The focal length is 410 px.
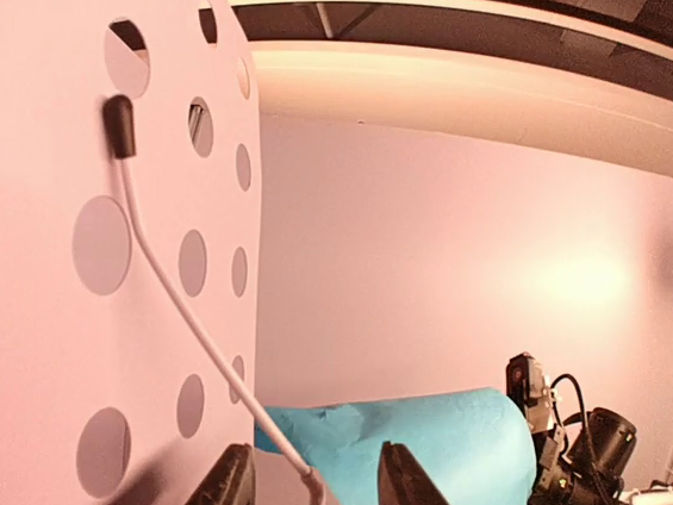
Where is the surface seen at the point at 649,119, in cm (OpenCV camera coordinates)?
(191.9, -80.5, 188.5)

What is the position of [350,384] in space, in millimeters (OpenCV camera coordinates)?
(24, 212, 634)

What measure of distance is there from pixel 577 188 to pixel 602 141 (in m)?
2.03

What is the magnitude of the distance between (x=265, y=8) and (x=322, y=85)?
583 mm

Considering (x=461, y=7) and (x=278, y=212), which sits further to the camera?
(x=461, y=7)

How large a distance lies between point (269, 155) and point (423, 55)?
5.235ft

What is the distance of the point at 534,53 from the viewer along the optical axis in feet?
6.05

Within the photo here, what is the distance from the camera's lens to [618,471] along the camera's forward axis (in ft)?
0.96

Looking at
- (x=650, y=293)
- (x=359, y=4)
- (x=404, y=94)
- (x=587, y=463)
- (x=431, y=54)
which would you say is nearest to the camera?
(x=587, y=463)

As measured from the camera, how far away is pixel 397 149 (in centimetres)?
67.6

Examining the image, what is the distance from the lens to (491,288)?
0.62 m

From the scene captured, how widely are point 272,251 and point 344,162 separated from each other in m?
0.20

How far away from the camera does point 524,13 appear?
58.63 inches

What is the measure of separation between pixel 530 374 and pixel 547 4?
5.972 ft

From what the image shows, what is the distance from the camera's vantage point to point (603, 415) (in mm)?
321

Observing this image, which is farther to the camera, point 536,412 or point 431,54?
point 431,54

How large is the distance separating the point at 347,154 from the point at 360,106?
1.82 meters

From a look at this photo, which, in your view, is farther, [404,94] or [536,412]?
[404,94]

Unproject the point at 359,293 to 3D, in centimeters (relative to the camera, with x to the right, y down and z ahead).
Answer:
(3.7, 6.6, 65.2)

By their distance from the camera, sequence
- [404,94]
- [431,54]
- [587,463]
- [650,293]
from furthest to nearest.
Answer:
[404,94] → [431,54] → [650,293] → [587,463]

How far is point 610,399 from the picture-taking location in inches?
21.99

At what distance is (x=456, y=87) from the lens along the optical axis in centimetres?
209.1

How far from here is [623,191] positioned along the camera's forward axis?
0.60 metres
